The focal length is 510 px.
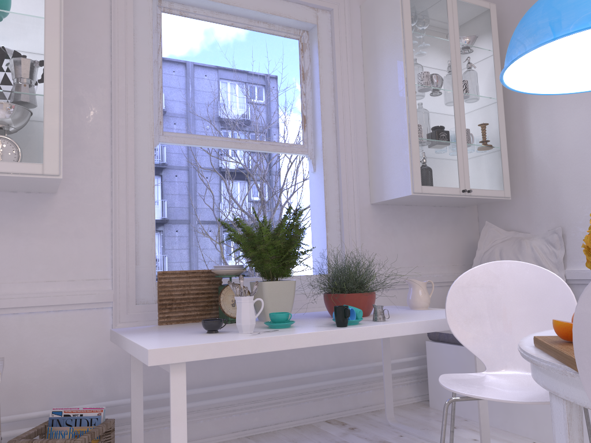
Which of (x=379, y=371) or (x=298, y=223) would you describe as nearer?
(x=298, y=223)

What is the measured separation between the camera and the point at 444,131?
3045mm

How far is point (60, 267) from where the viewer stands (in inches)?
92.7

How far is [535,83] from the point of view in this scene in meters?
1.76

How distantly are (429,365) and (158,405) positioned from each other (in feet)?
5.11

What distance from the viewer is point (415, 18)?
3.03 meters

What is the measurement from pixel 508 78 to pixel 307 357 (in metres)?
1.86

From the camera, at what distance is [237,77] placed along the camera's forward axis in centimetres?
304

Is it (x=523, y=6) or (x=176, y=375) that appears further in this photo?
(x=523, y=6)

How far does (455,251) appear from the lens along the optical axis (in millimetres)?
3524

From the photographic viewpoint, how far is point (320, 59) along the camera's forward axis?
10.5 feet

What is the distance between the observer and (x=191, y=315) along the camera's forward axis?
2308 millimetres

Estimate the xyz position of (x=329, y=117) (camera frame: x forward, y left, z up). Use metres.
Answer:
(3.19, -0.21, 0.65)

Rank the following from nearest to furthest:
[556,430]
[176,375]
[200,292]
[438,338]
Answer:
[556,430] → [176,375] → [200,292] → [438,338]

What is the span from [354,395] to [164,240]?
11.7ft

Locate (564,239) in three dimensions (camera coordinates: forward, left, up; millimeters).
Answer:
(3083, -1619, -106)

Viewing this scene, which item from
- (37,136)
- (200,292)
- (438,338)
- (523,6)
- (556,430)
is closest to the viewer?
(556,430)

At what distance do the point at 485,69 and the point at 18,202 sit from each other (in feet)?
9.14

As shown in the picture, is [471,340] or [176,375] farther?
[471,340]

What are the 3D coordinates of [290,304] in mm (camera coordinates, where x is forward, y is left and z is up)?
(2241, 21, -363)

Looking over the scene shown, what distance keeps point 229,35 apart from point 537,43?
2.06 metres

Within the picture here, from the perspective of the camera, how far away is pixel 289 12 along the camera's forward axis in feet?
10.3

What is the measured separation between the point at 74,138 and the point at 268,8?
1.40m
